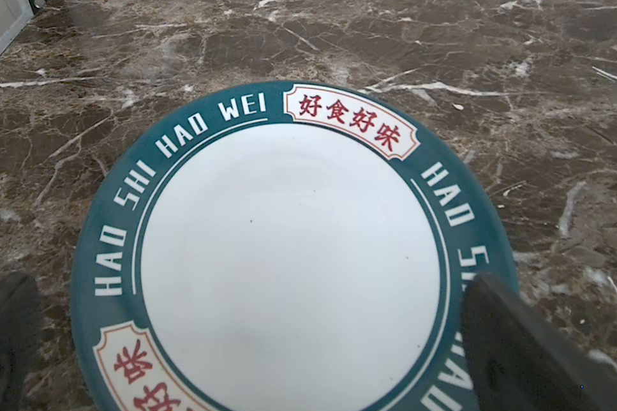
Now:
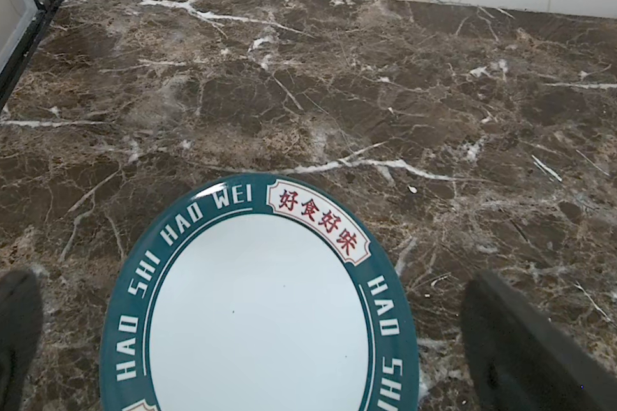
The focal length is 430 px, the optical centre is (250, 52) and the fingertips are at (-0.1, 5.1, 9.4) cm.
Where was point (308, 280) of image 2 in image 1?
[344, 181]
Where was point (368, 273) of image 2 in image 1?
[420, 164]
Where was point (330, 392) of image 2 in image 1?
[385, 297]
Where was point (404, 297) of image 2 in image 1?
[474, 181]
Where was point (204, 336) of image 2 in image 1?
[213, 251]
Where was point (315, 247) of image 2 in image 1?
[349, 148]
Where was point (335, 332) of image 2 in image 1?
[385, 232]
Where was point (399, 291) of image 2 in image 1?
[465, 176]
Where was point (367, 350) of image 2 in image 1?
[434, 246]
